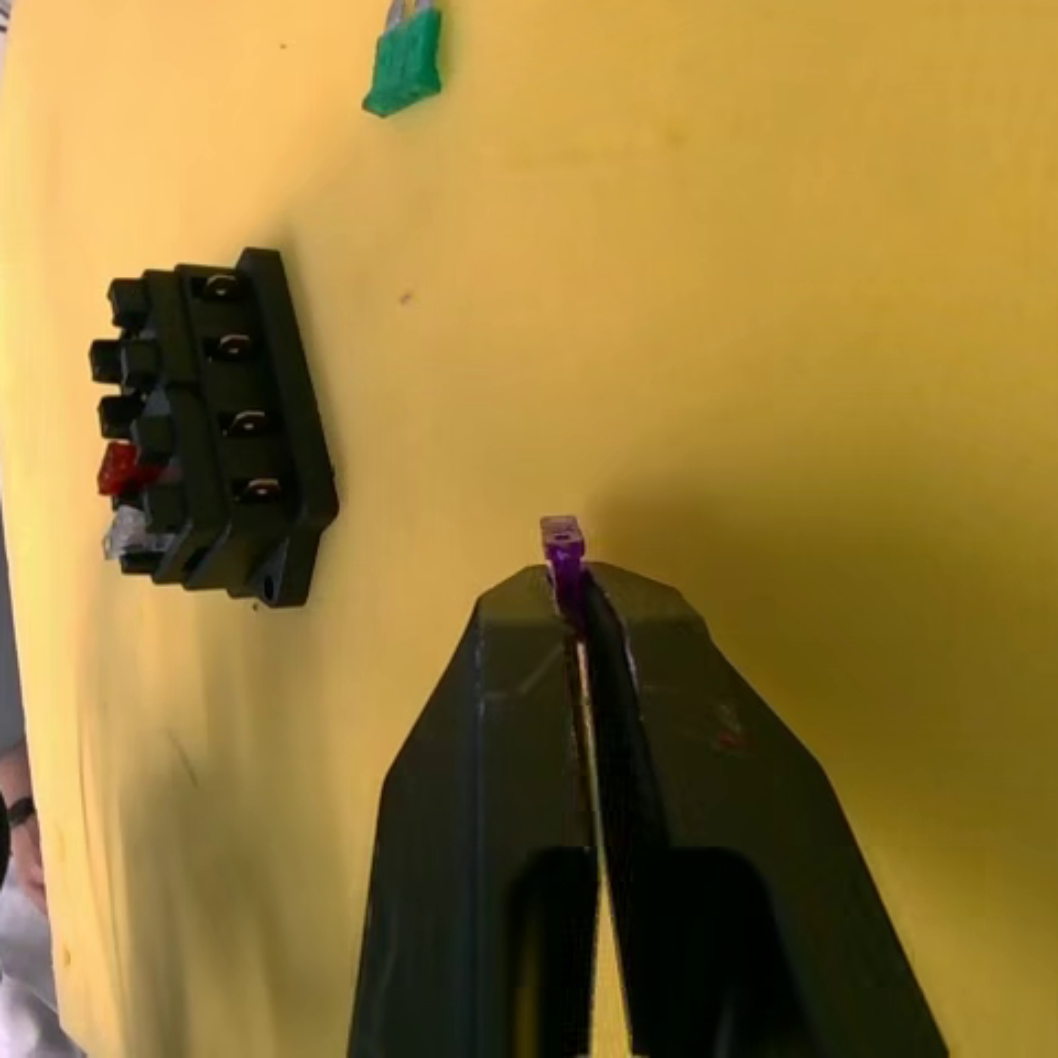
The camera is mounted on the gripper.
The fuse box at (214,433): how long, in cm? Leave out the unit.
Answer:
7.5
What distance separates the fuse box at (214,433) from the camera, in cm? Leave out the unit.
Answer:
17.5
